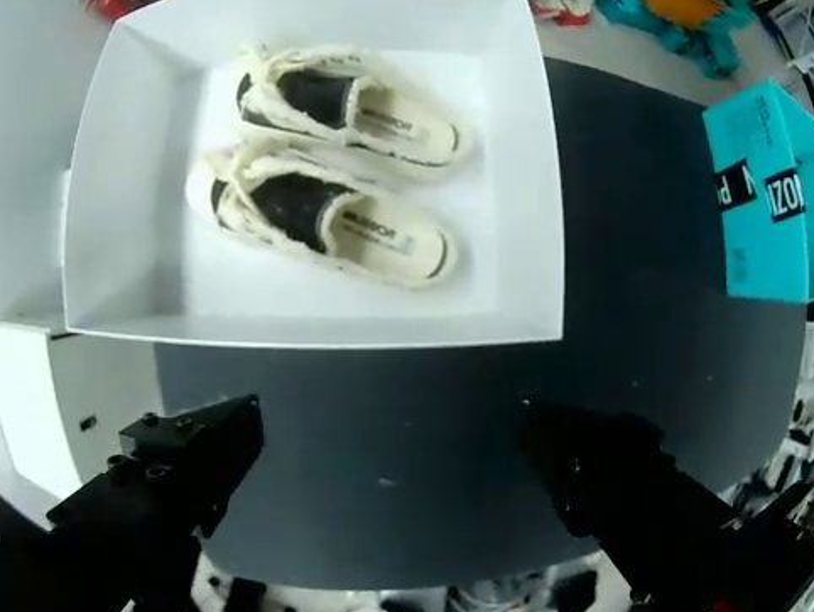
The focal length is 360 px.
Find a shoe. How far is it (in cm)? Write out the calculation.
Position in the image: (274, 195)
Edge pixels: (307, 259), (341, 170)
Span in the image = sqrt((341 - 307)**2 + (259 - 170)**2) = 95 px
Physical span ~ 7.6 cm
Depth = focal length * physical span / span in the image = 360 * 7.6 / 95 = 28.8 cm
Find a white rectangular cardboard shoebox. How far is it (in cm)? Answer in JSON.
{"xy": [151, 267], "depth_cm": 32.6}
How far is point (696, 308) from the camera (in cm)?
35.0
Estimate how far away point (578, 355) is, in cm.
34.8
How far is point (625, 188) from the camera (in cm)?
34.8
